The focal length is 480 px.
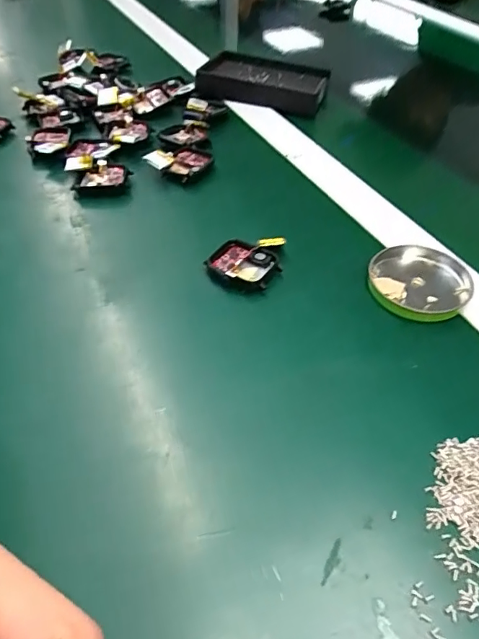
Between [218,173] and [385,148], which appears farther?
[385,148]

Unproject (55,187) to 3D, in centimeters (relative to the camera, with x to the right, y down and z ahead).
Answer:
(-15.5, -11.1, 40.1)

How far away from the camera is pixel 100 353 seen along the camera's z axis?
0.28m

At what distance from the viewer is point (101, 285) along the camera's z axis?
0.31 metres

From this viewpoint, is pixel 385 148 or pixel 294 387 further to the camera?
pixel 385 148

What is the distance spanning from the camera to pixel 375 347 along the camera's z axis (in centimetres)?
29.2

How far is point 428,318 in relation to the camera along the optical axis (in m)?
0.30

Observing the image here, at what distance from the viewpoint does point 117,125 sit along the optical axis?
459 millimetres

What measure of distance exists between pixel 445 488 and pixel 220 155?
0.33 m

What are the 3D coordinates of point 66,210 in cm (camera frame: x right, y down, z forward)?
(-13.7, -8.6, 37.8)

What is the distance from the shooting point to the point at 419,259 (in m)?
0.34

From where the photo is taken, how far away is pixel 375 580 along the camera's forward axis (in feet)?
0.66

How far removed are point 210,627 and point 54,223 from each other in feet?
0.96

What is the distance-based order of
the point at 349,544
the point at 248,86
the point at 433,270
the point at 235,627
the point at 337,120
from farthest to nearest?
the point at 337,120 > the point at 248,86 > the point at 433,270 > the point at 349,544 > the point at 235,627

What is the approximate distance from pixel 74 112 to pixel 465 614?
1.585ft

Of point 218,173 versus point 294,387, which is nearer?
point 294,387

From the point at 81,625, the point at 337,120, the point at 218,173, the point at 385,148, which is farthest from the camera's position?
the point at 385,148

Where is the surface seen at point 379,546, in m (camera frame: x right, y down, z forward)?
(0.062, 0.100, 0.210)

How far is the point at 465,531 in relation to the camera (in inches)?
8.47

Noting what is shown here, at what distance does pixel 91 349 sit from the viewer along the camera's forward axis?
11.25 inches

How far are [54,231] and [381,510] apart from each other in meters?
0.29

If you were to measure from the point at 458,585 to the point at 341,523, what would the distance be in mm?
52

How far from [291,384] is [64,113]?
1.159ft
